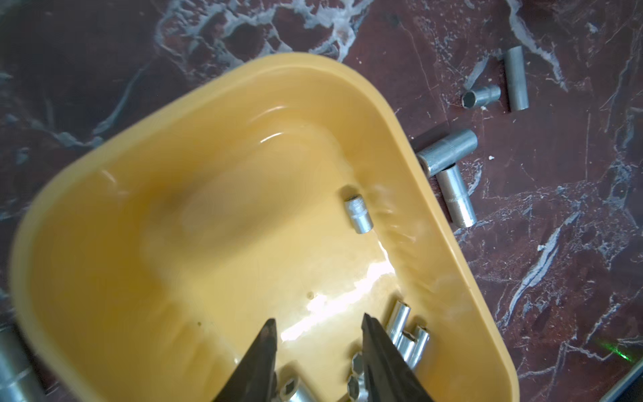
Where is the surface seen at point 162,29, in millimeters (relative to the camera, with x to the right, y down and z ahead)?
(-97, -98, 138)

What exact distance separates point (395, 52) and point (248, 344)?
0.749 feet

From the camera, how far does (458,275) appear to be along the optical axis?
0.402 ft

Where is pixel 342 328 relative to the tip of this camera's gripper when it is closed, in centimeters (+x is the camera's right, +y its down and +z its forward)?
(1.6, 4.3, 7.9)

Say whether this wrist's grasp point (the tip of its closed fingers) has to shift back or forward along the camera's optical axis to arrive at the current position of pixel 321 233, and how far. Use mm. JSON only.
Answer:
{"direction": "forward", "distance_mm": 71}

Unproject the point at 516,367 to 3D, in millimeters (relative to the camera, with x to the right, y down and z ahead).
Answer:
(193, 154, 222)

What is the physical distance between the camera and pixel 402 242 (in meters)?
0.16

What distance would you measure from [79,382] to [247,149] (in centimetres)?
12.4

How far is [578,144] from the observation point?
0.22 metres

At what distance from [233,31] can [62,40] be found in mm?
94

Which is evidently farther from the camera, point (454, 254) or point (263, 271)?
point (263, 271)

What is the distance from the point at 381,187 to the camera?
148mm

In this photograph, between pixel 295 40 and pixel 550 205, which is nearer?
pixel 295 40

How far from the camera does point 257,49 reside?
0.493 ft

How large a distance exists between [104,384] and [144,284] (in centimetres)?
4.7

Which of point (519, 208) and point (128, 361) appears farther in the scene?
point (519, 208)

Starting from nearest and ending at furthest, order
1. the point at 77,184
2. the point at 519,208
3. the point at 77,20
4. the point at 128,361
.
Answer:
the point at 77,184 → the point at 128,361 → the point at 77,20 → the point at 519,208

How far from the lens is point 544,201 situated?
0.21 meters

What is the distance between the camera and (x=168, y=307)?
0.14 meters

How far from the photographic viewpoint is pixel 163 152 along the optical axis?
0.10m

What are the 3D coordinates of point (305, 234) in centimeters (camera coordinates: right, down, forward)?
(-1.1, 2.3, 16.3)

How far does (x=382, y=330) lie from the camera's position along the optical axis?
3.34 inches

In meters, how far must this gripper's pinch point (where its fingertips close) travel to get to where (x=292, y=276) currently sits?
0.07

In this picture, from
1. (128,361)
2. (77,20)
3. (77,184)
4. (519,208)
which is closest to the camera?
(77,184)

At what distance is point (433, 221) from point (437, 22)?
157 mm

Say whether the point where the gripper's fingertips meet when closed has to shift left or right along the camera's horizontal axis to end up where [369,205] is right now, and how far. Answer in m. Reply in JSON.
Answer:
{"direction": "right", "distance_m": 0.036}
